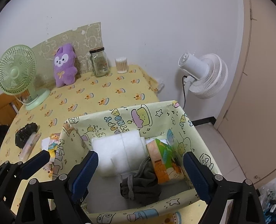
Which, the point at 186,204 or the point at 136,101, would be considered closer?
the point at 186,204

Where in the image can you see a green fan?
(16,72)

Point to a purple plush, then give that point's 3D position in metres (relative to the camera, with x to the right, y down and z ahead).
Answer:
(64, 66), at (-0.360, -0.232, 0.473)

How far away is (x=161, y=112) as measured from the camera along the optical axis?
0.202 meters

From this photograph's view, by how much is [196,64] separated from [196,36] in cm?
26.5

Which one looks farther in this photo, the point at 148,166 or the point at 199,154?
the point at 148,166

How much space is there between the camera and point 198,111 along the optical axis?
3.415ft

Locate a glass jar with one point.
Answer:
(99,63)

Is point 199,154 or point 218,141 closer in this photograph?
point 199,154

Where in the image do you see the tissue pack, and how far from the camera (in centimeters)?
(164, 158), 16.0 centimeters

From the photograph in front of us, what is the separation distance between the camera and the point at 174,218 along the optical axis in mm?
127

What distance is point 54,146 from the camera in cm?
21.4

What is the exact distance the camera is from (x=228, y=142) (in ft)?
3.174

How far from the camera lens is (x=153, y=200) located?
0.446 ft

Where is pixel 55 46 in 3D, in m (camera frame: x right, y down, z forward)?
(-0.459, -0.374, 0.466)

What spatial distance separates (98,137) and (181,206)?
175 mm

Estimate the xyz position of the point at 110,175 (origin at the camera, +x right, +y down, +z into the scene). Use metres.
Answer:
(-0.048, 0.108, 0.179)

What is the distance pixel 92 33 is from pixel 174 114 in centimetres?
59.8

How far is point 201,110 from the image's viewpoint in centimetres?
104.0

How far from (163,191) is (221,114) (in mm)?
1229

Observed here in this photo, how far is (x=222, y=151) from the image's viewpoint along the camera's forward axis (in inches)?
37.02
